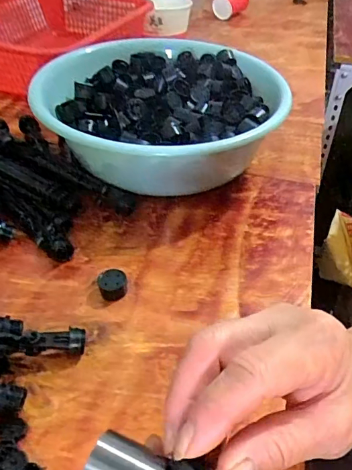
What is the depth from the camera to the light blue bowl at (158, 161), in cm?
55.1
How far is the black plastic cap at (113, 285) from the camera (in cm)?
39.6
